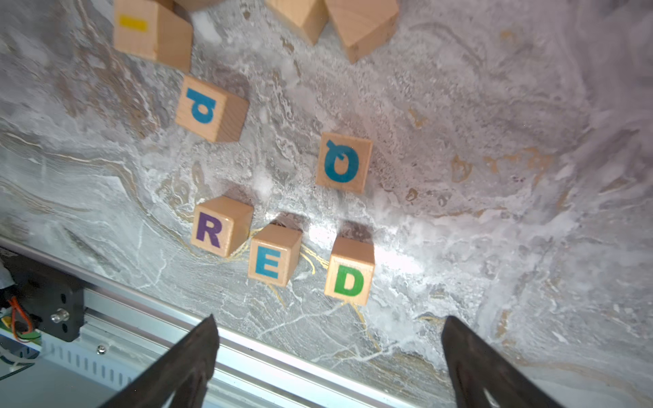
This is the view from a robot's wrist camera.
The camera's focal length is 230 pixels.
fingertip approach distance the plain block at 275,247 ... 62 mm
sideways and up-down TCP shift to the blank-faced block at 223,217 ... 72 mm left, then 8 mm up
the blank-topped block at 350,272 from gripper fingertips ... 58 mm
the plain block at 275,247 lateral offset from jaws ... 35 mm left
